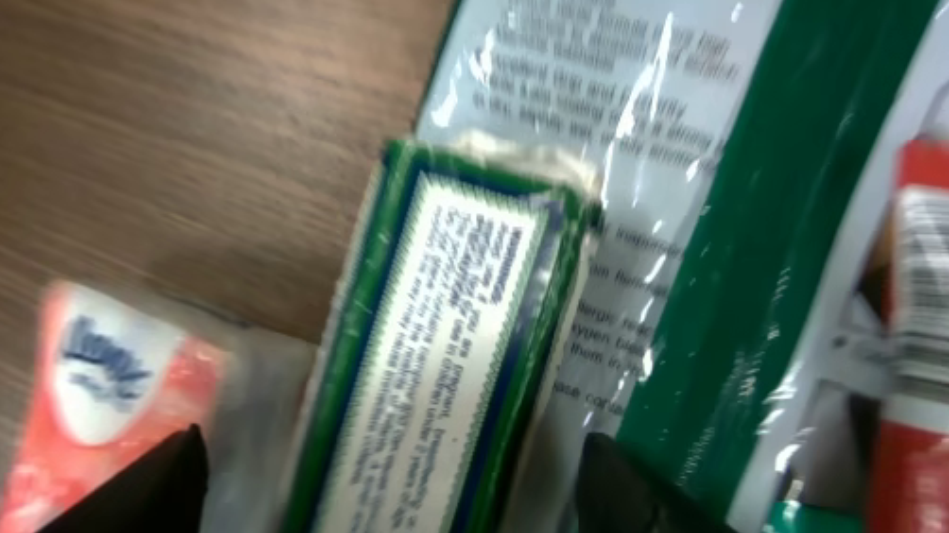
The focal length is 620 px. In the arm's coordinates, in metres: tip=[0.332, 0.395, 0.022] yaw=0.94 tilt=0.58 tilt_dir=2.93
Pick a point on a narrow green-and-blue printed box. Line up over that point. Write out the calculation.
Narrow green-and-blue printed box: pixel (435, 352)
Going straight down, the gripper lands at: (389, 461)
Offset right in the image ≈ 0.009 m
Offset up in the image ≈ 0.018 m
Image right, in the arm's axes = (cos(yaw), sin(yaw)) = (cos(0.94), sin(0.94)) = (0.590, 0.808)
Image up, in the arm's axes = (-sin(yaw), cos(yaw)) = (-0.808, 0.590)
Move = offset right × image right + offset up × image up = 0.009 × (0.590, 0.808) + 0.018 × (-0.808, 0.590) = (-0.009, 0.018) m
Target = tip + move = (0.332, 0.395) + (-0.009, 0.018) = (0.323, 0.413) m
Distance to move = √((-0.009)² + 0.018²) = 0.02012 m
Lined up before moving (within 0.02 m)? 0.02012 ≥ 0.02, so no
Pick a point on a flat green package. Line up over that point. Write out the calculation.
Flat green package: pixel (738, 182)
Going straight down, the gripper lands at: (389, 461)
Offset right in the image ≈ 0.054 m
Offset up in the image ≈ 0.045 m
Image right, in the arm's axes = (cos(yaw), sin(yaw)) = (cos(0.94), sin(0.94)) = (0.590, 0.808)
Image up, in the arm's axes = (-sin(yaw), cos(yaw)) = (-0.808, 0.590)
Move = offset right × image right + offset up × image up = 0.054 × (0.590, 0.808) + 0.045 × (-0.808, 0.590) = (-0.005, 0.070) m
Target = tip + move = (0.332, 0.395) + (-0.005, 0.070) = (0.327, 0.465) m
Distance to move = √((-0.005)² + 0.070²) = 0.070 m
Lined up before moving (within 0.02 m)? 0.070 ≥ 0.02, so no
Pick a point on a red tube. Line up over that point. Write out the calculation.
Red tube: pixel (936, 373)
Going straight down, the gripper lands at: (389, 461)
Offset right in the image ≈ 0.075 m
Offset up in the image ≈ 0.015 m
Image right, in the arm's axes = (cos(yaw), sin(yaw)) = (cos(0.94), sin(0.94)) = (0.590, 0.808)
Image up, in the arm's axes = (-sin(yaw), cos(yaw)) = (-0.808, 0.590)
Move = offset right × image right + offset up × image up = 0.075 × (0.590, 0.808) + 0.015 × (-0.808, 0.590) = (0.032, 0.069) m
Target = tip + move = (0.332, 0.395) + (0.032, 0.069) = (0.364, 0.464) m
Distance to move = √(0.032² + 0.069²) = 0.076 m
Lined up before moving (within 0.02 m)? 0.076 ≥ 0.02, so no
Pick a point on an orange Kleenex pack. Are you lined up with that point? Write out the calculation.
Orange Kleenex pack: pixel (86, 397)
Going straight down, the gripper lands at: (389, 461)
Offset right in the image ≈ -0.060 m
Offset up in the image ≈ 0.007 m
Image right, in the arm's axes = (cos(yaw), sin(yaw)) = (cos(0.94), sin(0.94)) = (0.590, 0.808)
Image up, in the arm's axes = (-sin(yaw), cos(yaw)) = (-0.808, 0.590)
Move = offset right × image right + offset up × image up = -0.060 × (0.590, 0.808) + 0.007 × (-0.808, 0.590) = (-0.041, -0.044) m
Target = tip + move = (0.332, 0.395) + (-0.041, -0.044) = (0.291, 0.351) m
Distance to move = √((-0.041)² + (-0.044)²) = 0.060 m
Lined up (within 0.02 m)? 0.060 ≥ 0.02, so no
